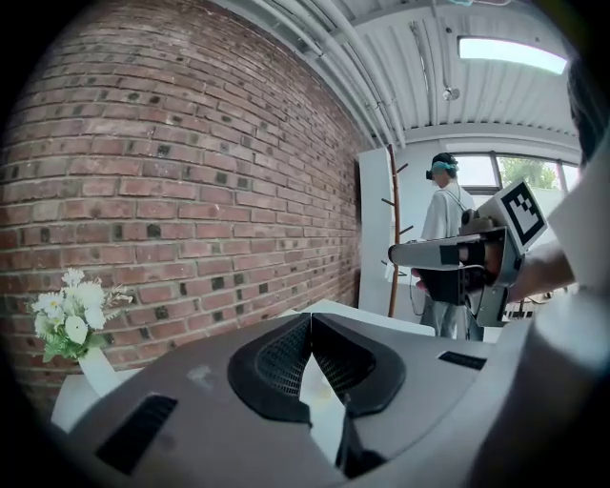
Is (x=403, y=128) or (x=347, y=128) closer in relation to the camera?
(x=347, y=128)

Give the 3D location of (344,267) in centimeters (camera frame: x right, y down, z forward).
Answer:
(29.8, 19.2, 111.4)

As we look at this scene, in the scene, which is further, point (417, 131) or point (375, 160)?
point (417, 131)

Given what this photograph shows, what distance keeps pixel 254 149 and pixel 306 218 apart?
0.410 metres

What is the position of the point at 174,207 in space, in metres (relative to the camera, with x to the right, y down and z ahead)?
(-0.375, -0.102, 0.319)

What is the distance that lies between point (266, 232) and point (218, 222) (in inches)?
7.54

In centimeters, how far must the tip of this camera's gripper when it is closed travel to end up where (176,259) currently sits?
43.9

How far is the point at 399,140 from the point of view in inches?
62.09

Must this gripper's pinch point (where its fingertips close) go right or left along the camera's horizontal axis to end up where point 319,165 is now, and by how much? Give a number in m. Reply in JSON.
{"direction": "right", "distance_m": 0.071}

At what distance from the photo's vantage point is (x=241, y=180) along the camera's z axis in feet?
1.555

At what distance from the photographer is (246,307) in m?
0.503

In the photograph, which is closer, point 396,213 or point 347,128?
point 396,213

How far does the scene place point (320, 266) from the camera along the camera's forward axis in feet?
2.839

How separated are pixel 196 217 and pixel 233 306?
0.327 m

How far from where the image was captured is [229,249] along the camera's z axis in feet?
1.494

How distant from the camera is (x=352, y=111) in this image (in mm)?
1253

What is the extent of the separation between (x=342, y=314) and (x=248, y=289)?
46.6 centimetres

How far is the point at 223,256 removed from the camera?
1.445 feet

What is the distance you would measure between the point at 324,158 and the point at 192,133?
0.759 metres

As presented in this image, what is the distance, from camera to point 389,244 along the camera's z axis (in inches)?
41.87

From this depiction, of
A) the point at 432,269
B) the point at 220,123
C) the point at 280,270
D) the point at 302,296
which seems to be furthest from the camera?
the point at 302,296

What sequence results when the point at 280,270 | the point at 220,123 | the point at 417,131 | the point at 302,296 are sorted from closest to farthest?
1. the point at 220,123
2. the point at 280,270
3. the point at 302,296
4. the point at 417,131

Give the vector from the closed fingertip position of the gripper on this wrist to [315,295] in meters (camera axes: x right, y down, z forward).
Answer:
(0.046, 0.266, 0.731)

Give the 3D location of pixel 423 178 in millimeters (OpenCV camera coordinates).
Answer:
(1793, -994, 1753)

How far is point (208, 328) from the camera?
1.274 feet

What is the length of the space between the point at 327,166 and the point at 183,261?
0.931m

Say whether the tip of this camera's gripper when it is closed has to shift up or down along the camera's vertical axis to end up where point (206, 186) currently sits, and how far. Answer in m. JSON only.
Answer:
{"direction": "up", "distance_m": 0.233}
